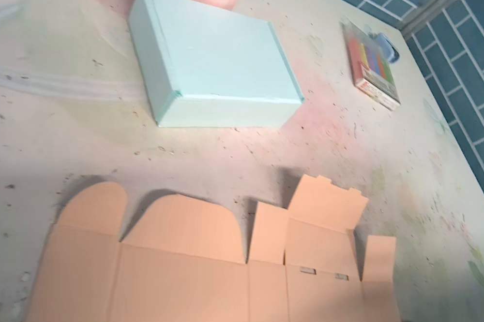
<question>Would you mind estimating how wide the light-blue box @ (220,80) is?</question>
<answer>0.155 m</answer>
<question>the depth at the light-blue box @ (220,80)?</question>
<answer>Its depth is about 0.284 m.</answer>
